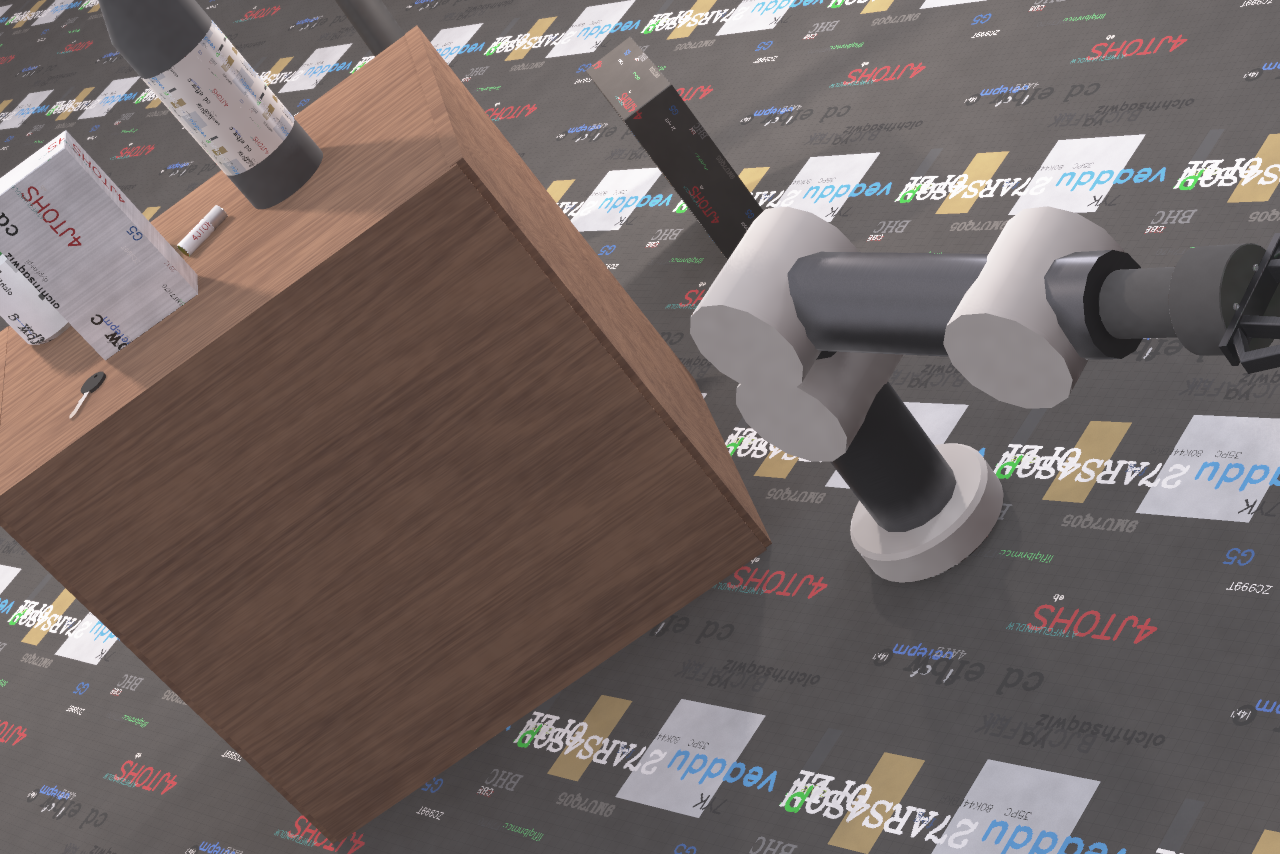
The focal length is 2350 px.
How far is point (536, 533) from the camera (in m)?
2.017
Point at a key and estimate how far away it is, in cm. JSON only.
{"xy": [87, 390], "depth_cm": 194.4}
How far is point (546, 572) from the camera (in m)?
2.038
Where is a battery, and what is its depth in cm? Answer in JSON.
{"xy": [202, 230], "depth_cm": 203.4}
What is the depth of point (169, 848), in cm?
229.2
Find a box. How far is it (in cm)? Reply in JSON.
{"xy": [89, 247], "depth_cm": 192.4}
